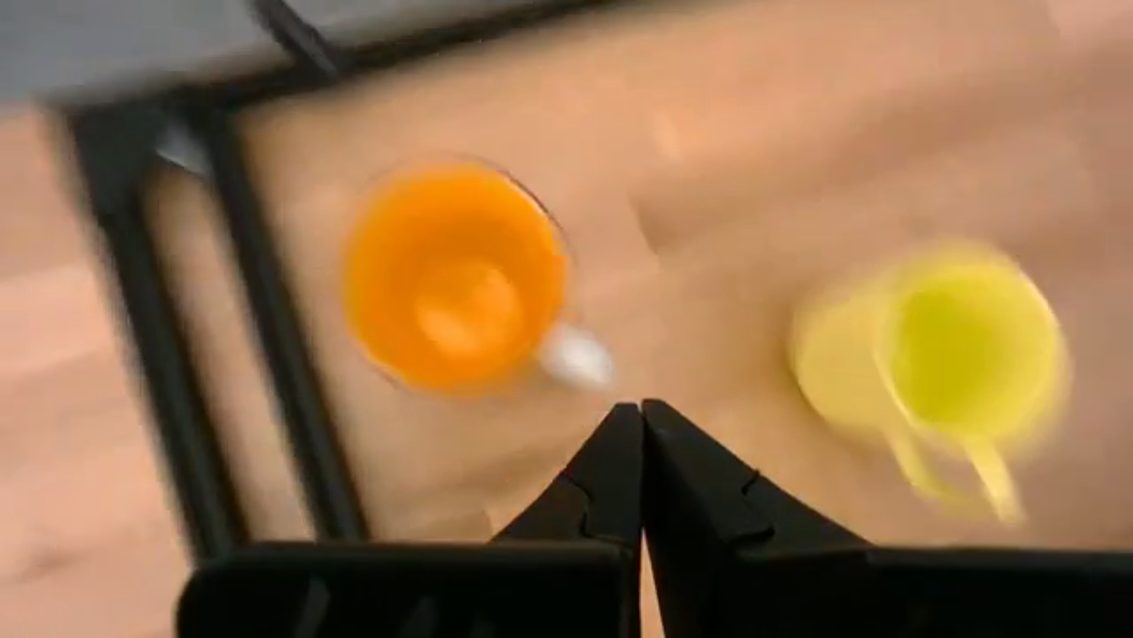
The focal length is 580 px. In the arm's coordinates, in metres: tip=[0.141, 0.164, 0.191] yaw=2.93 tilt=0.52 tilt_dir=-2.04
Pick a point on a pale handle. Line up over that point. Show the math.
Pale handle: at (576, 360)
Spot straight below the gripper: (537, 417)
Gap right in the picture: about 0.008 m
Gap up in the picture: about 0.023 m
Picture right, in the arm's axes = (cos(yaw), sin(yaw)) = (cos(2.93), sin(2.93)) = (-0.978, 0.210)
Picture up, in the arm's axes = (-sin(yaw), cos(yaw)) = (-0.210, -0.978)
Move = gap right * picture right + gap up * picture up = 0.008 * (-0.978, 0.210) + 0.023 * (-0.210, -0.978) = (-0.013, -0.021) m
New position = tip + move = (0.141, 0.164) + (-0.013, -0.021) = (0.128, 0.143) m
Length of the move = sqrt((-0.013)^2 + (-0.021)^2) = 0.025 m
Lined up before the move (within 0.02 m)? 0.025 >= 0.02, so no
